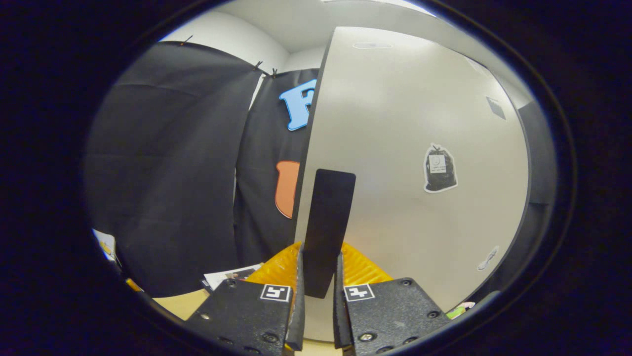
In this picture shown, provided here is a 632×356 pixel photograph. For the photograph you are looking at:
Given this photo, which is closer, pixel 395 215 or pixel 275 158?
pixel 395 215

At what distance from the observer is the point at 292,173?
656mm

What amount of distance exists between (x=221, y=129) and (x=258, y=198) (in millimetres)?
419

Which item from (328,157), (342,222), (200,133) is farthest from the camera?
(200,133)

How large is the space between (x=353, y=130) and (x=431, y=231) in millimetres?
132

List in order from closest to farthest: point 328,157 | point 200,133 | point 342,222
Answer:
point 342,222, point 328,157, point 200,133

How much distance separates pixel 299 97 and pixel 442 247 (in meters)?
0.804

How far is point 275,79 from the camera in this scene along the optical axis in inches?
28.85

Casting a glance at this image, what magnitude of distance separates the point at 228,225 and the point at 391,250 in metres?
0.807

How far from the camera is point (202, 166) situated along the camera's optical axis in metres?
0.576

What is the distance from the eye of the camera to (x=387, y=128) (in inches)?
5.00

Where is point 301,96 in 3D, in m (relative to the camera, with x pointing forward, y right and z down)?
(0.662, -0.079, -0.470)

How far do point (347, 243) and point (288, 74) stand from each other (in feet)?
3.182

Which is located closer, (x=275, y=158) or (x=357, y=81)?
(x=357, y=81)

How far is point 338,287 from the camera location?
0.222ft

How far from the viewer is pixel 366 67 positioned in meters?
0.130

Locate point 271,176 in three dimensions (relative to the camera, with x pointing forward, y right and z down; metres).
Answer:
(0.675, -0.203, -0.026)

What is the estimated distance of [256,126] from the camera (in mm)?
706

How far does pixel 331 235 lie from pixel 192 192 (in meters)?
0.731

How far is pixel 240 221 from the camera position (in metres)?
0.706

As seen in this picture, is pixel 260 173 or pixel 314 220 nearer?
pixel 314 220

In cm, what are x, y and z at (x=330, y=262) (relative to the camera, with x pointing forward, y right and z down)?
(11.1, 0.9, 7.3)

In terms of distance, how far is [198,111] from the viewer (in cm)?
49.6
